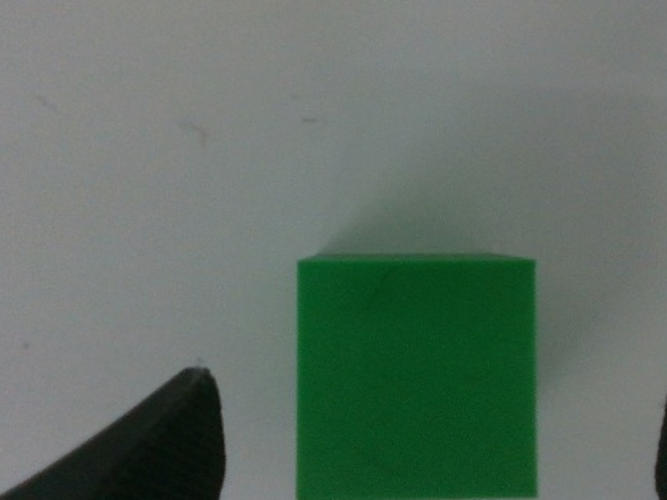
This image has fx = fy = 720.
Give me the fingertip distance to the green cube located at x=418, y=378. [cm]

2.7 cm away.

